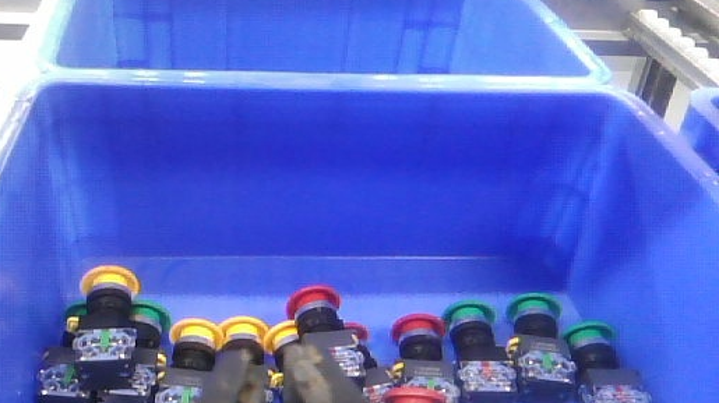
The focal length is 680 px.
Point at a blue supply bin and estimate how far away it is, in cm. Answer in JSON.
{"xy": [150, 4], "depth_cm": 75.6}
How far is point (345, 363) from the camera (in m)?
0.423
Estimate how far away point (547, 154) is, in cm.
52.5
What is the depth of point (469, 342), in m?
0.480
